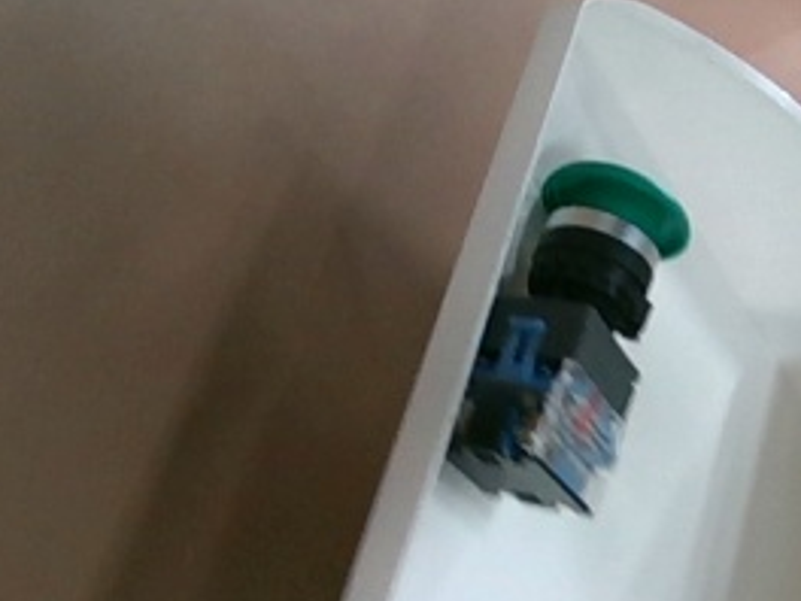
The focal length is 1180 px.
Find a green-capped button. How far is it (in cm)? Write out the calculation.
Location: (632, 198)
Opposite edges: (553, 176), (691, 232)
Size in pixels = √((691 − 553)² + (232 − 176)²) = 149 px
Physical size ≈ 3.8 cm
Distance from the camera = focal length × physical size ÷ size in pixels = 1180 × 3.8 ÷ 149 = 30.1 cm
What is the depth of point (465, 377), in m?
0.26
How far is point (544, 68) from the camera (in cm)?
28.8
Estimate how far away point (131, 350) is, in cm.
28.6
